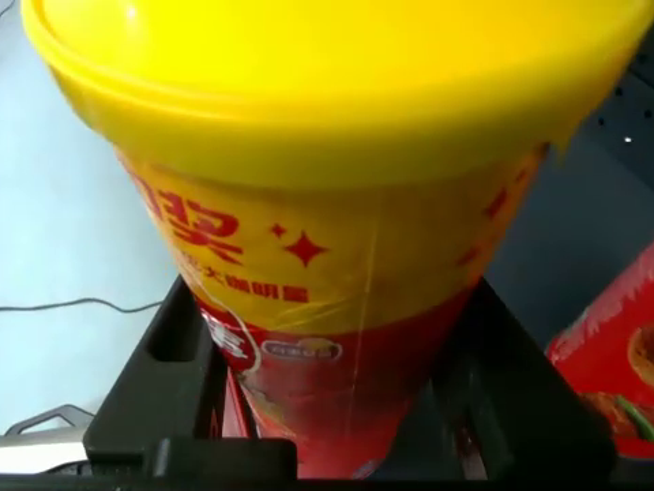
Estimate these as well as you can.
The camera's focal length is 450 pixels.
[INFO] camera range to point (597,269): 275 millimeters
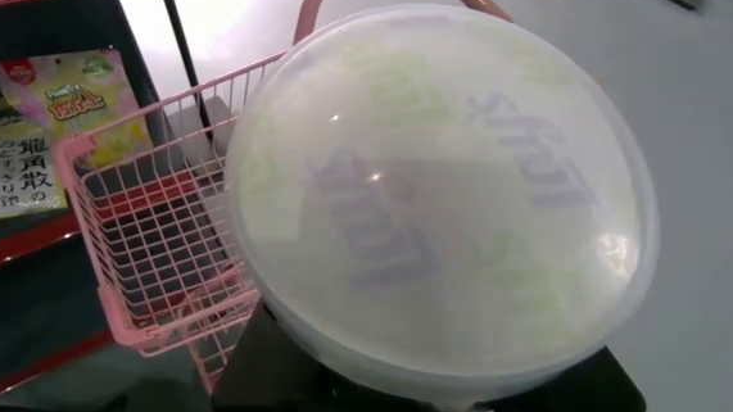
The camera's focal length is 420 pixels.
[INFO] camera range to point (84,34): 793 millimeters
